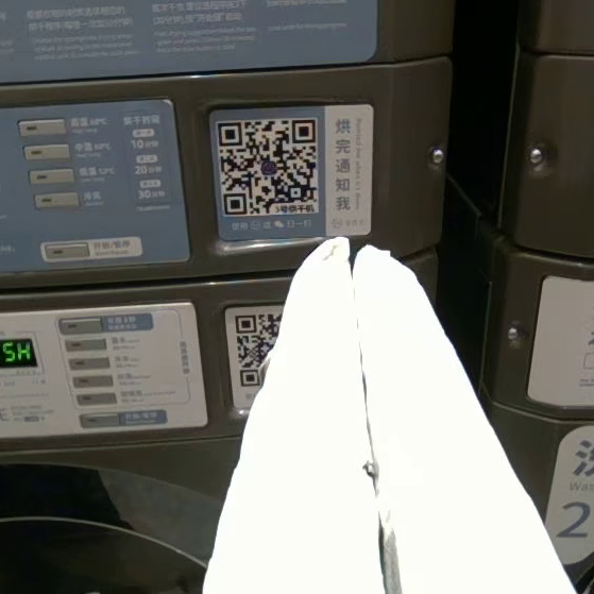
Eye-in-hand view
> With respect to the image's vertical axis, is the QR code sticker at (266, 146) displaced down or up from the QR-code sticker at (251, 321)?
up
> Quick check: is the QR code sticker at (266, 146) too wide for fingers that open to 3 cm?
yes
